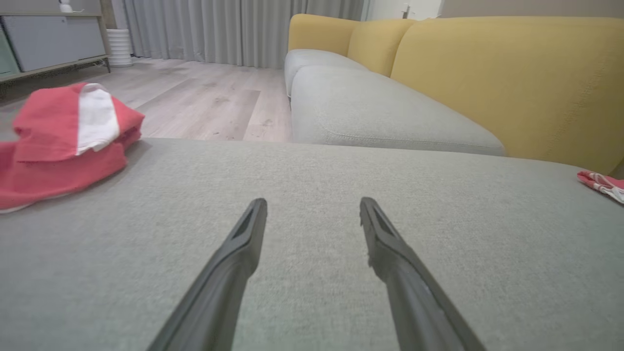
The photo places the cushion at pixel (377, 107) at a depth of 68.4cm.
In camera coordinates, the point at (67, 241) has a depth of 18.3cm.
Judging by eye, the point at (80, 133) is 24.5cm from the camera.
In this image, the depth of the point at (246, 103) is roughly 180.7cm.
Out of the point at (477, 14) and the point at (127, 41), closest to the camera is the point at (477, 14).
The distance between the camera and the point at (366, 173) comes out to 31.5cm.
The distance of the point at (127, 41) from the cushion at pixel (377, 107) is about 308.0cm.
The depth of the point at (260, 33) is 311.3cm.
